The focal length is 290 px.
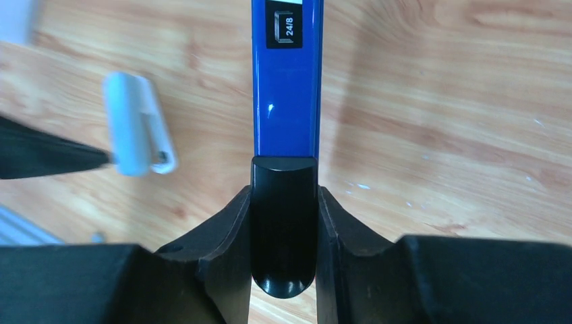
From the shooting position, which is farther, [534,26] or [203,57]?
[203,57]

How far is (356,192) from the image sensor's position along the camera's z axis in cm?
24.9

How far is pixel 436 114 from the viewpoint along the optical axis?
0.22m

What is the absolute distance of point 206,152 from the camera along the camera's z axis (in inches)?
11.69

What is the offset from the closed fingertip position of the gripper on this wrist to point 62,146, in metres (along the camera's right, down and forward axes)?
(-0.122, -0.026, 0.017)

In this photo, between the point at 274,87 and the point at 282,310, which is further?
the point at 282,310

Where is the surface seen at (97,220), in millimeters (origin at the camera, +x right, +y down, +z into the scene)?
(-236, 76, 364)

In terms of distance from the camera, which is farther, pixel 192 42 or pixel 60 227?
pixel 60 227

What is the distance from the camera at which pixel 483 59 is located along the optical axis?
207 mm

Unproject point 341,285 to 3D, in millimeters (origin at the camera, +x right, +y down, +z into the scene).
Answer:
(14, 29, 68)

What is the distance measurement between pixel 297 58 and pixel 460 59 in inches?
6.51

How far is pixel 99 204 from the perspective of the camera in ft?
1.18

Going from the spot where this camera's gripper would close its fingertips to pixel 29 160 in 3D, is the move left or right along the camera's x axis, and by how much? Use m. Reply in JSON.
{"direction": "left", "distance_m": 0.141}

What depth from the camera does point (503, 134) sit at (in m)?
0.21

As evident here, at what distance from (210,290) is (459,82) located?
8.94 inches

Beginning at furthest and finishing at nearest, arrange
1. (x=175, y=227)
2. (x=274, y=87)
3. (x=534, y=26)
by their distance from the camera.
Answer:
(x=175, y=227) → (x=534, y=26) → (x=274, y=87)

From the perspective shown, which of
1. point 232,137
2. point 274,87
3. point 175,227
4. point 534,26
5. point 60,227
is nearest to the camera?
point 274,87

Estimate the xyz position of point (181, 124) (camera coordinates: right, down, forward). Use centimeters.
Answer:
(-10.7, -3.8, 30.4)

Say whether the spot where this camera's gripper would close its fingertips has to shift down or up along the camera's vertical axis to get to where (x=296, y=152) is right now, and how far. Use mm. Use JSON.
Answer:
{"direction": "up", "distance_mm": 21}

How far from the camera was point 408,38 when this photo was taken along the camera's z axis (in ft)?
0.73

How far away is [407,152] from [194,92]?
0.21 metres

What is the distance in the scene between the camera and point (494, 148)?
0.691 ft

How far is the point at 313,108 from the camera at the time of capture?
11.5cm

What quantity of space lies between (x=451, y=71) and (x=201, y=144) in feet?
0.76

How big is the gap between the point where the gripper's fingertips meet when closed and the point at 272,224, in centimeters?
3.3

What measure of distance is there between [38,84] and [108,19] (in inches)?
5.77

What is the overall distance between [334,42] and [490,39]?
0.11 metres
